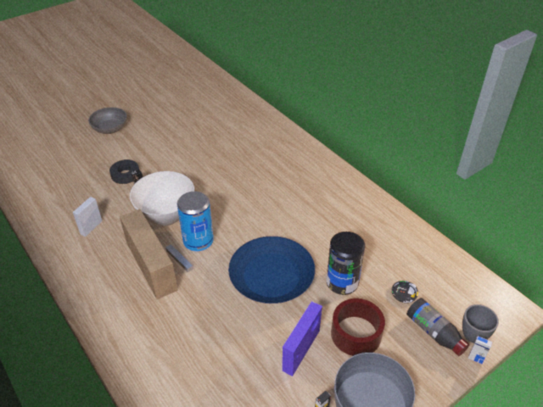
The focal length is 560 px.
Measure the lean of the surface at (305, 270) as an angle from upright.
58°
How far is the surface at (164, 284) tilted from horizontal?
90°
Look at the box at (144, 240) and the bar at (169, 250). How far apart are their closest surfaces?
2 centimeters
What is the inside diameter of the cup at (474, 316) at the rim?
5 centimeters
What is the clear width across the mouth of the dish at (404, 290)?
5 centimeters
